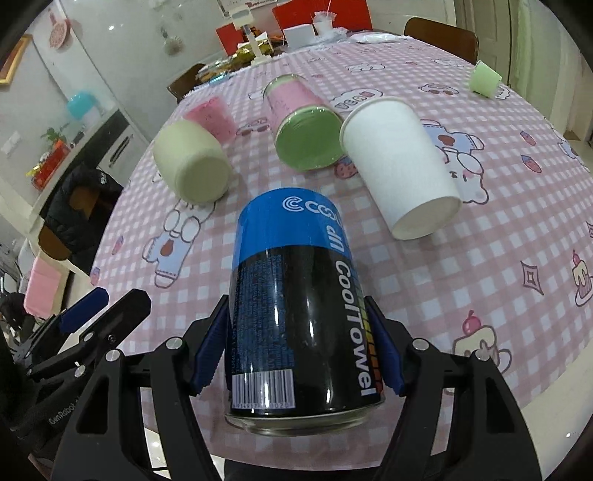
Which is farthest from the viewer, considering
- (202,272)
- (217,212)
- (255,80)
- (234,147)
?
(255,80)

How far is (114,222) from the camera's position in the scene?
0.985 ft

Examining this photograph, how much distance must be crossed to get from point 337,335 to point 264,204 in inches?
2.73

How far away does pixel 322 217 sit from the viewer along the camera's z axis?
4.22 inches

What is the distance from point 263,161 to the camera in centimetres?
24.8

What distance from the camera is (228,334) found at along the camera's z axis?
87mm

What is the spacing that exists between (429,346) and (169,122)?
688 mm

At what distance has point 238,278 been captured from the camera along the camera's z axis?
0.095 m

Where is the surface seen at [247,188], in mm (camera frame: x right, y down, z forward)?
(-50, -55, 230)

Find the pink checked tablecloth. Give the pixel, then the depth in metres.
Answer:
[481,266], 0.123 metres

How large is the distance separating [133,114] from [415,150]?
1640 millimetres

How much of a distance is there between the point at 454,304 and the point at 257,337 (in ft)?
0.411

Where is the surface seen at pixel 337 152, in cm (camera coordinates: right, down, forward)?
(3.8, -8.1, 19.7)

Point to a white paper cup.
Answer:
(400, 166)

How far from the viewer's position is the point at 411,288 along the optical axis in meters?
0.134

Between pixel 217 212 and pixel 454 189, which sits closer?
pixel 454 189

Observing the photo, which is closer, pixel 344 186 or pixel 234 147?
pixel 344 186

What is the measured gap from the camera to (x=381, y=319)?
8.7cm

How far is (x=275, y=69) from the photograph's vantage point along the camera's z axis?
47.1 cm
